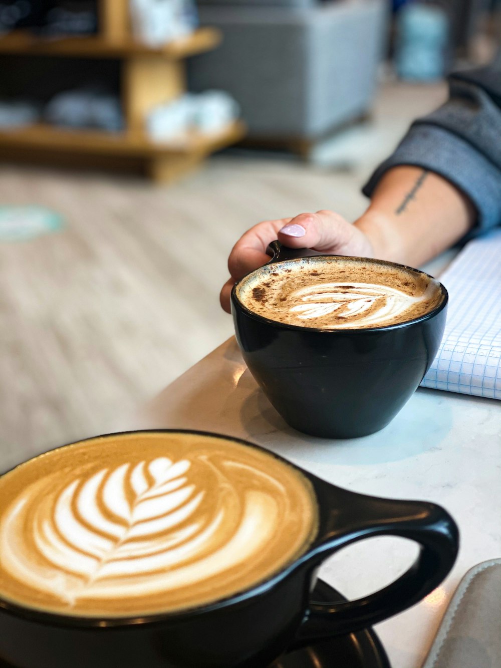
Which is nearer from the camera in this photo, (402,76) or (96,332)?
(96,332)

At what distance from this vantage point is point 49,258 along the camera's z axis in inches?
84.3

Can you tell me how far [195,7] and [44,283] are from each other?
1711 millimetres

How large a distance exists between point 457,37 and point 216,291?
181 inches

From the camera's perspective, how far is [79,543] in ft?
0.82

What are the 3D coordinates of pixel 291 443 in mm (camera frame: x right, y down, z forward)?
(23, 62, 406)

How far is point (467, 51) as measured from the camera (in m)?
5.56

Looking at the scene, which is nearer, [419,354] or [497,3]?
[419,354]

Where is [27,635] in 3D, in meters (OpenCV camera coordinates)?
(-0.07, 0.09, 0.22)

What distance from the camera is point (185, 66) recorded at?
10.3ft

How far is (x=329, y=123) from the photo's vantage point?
10.5 feet

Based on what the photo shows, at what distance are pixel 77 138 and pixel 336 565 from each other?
2791 mm

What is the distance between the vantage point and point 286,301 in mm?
405

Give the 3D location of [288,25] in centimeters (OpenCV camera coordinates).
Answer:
(15, -123, 287)

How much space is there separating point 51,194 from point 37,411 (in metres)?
1.54

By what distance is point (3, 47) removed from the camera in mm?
2887

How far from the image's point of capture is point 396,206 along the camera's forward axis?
0.71 meters

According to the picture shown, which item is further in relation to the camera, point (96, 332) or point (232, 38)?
point (232, 38)

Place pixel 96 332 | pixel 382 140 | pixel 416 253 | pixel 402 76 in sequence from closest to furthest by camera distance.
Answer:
pixel 416 253 < pixel 96 332 < pixel 382 140 < pixel 402 76

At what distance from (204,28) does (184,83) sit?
0.84 feet

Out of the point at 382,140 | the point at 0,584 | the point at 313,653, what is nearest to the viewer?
the point at 0,584

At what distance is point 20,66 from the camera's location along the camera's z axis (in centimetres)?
322

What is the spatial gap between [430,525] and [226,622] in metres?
0.07
